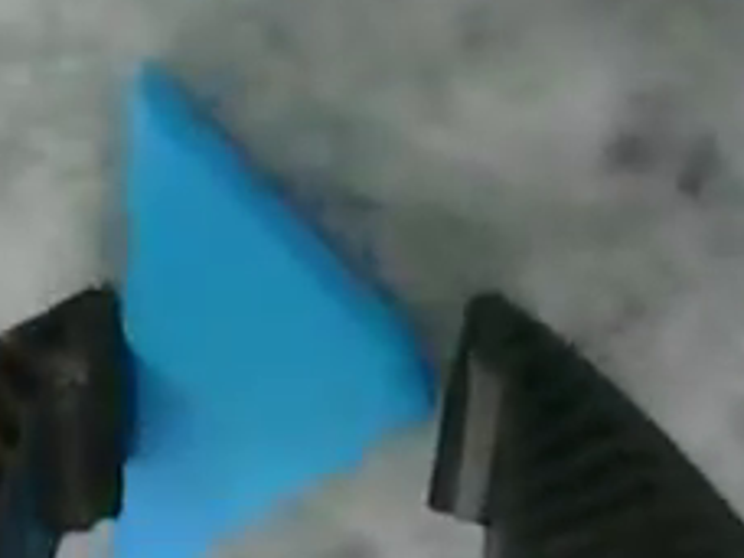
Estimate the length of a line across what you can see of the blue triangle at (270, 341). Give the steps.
Actual span ~ 2.2 cm
Endpoints: (124, 332), (417, 350)
Span in the image = sqrt((417 - 124)**2 + (350 - 332)**2) = 294 px
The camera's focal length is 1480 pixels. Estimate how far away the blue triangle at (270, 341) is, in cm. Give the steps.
Distance from the camera = focal length * actual span / span in the image = 1480 * 2.2 / 294 = 11.1 cm
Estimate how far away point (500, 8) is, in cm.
10.6
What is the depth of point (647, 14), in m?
0.106
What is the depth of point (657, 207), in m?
0.113
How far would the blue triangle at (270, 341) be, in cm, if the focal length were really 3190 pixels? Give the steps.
Distance from the camera = focal length * actual span / span in the image = 3190 * 2.2 / 294 = 23.9 cm
